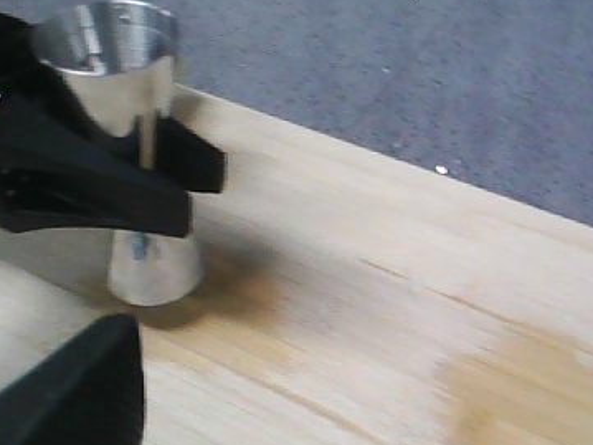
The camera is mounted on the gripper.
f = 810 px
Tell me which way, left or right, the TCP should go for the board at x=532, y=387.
right

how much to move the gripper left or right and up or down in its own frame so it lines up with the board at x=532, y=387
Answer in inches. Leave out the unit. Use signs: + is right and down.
[1.9, 5.2]

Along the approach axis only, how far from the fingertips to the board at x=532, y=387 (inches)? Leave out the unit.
6.6

